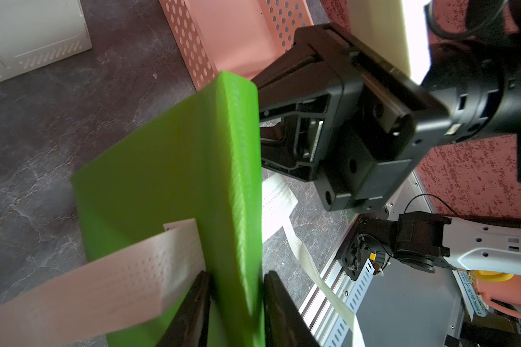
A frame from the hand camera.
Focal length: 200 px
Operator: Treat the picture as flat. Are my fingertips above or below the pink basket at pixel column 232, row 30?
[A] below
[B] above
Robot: A
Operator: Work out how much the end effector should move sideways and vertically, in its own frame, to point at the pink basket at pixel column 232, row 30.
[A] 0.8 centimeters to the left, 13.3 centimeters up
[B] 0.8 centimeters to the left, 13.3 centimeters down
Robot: A
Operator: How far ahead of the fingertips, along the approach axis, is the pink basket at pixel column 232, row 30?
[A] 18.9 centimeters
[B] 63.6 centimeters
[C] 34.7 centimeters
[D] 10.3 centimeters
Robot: C
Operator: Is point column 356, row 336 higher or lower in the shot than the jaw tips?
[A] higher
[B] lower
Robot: B
